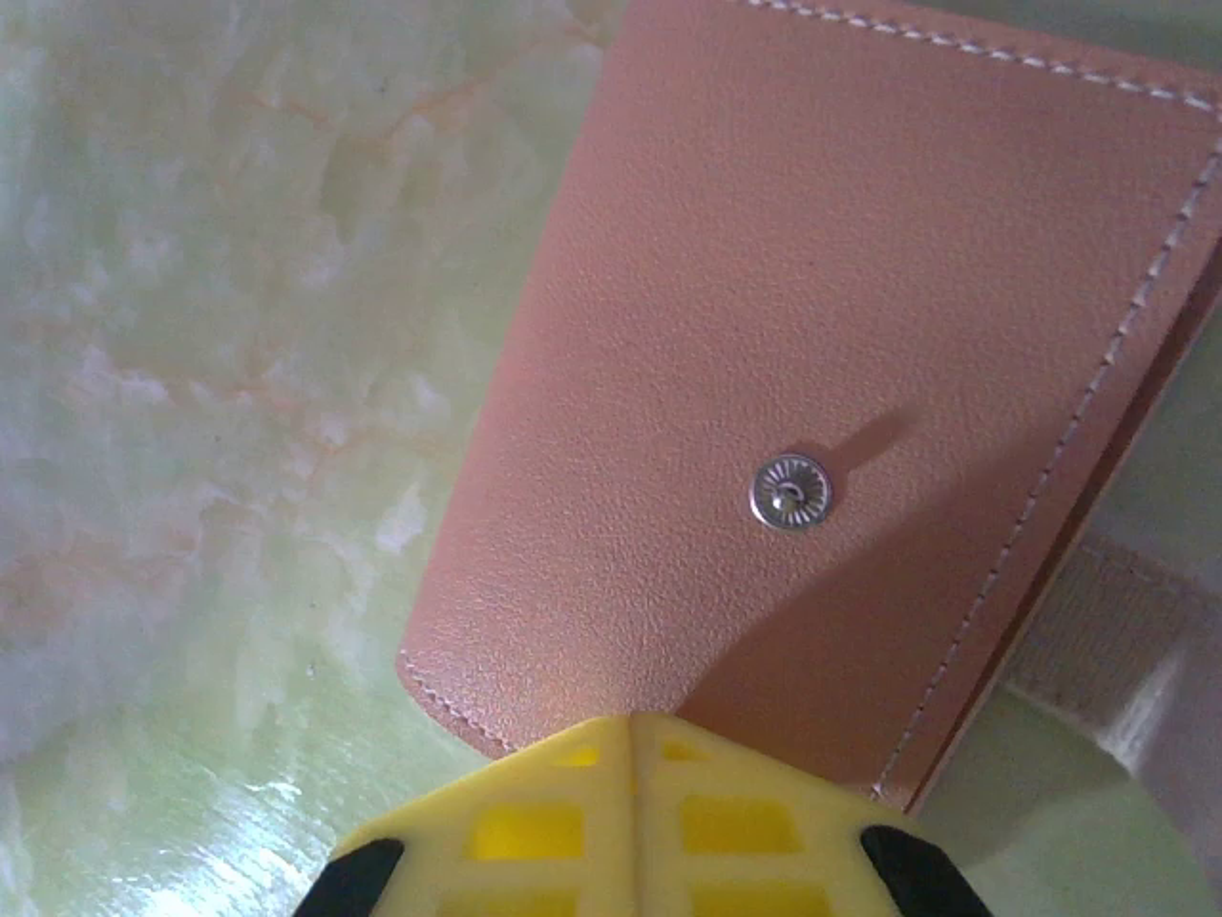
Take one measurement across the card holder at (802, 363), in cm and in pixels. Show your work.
Real span: about 7.3 cm
Edges: (522, 300), (1095, 499)
Span in the image = sqrt((1095 - 522)^2 + (499 - 300)^2) = 607 px
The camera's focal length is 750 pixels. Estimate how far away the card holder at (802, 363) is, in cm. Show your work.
Distance from the camera = focal length * real span / span in the image = 750 * 7.3 / 607 = 9.0 cm
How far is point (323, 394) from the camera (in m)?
0.144
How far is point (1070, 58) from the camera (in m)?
0.074
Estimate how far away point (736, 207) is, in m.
0.088
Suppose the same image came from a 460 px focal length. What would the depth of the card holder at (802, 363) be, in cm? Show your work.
Distance from the camera = focal length * real span / span in the image = 460 * 7.3 / 607 = 5.5 cm
